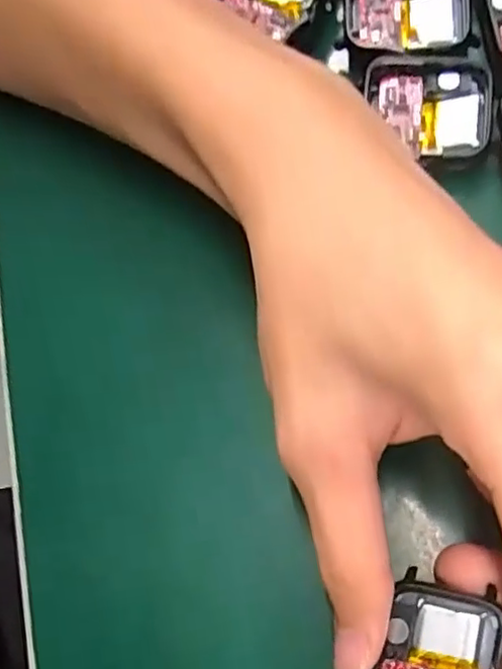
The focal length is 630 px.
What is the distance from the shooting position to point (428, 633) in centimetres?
15.6

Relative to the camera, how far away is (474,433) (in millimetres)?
127

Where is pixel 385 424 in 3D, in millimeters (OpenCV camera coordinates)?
(34, 24, 154)

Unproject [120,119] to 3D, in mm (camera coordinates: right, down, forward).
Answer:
(-33, -57, 222)

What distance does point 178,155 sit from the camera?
20.7 centimetres

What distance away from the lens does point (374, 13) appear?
0.25m

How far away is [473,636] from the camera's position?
151mm

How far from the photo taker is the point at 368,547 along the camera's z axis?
0.504ft

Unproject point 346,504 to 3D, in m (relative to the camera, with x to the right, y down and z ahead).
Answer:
(0.025, 0.044, 0.154)

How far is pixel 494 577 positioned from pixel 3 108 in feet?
0.77

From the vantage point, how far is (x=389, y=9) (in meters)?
0.25

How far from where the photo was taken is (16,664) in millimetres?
368

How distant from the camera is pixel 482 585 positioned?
15.5 cm
